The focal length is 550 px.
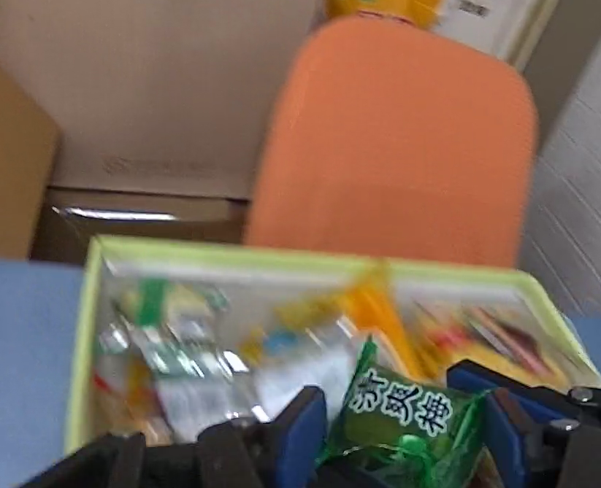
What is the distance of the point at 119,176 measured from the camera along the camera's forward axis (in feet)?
2.335

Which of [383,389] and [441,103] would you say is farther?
[441,103]

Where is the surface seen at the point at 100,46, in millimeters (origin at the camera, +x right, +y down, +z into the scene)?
(-257, -240, 612)

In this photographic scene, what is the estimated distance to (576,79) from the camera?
97.3cm

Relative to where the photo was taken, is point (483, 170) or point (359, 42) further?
point (483, 170)

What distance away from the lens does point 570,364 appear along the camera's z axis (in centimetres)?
29.1

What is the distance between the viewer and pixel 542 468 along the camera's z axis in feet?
0.290

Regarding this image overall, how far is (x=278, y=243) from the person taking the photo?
2.091 feet

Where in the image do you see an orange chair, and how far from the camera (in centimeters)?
[403,132], 63.5 centimeters

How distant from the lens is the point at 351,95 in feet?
1.998

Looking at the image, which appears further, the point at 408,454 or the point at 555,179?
the point at 555,179

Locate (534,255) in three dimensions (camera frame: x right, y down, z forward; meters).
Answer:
(0.486, 0.022, 1.062)

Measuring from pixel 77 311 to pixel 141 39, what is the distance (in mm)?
406

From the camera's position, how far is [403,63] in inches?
24.14

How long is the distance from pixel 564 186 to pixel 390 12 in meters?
0.493

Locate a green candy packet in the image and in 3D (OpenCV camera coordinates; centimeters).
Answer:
[403,430], at (2.7, 5.1, 13.9)

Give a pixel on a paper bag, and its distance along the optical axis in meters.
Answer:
(161,37), 0.627 meters

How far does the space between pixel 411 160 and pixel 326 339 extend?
17.86 inches

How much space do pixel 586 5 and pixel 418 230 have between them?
0.625 meters

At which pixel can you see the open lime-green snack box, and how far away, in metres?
[86,335], 0.224 metres

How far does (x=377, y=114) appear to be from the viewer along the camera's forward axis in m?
0.622
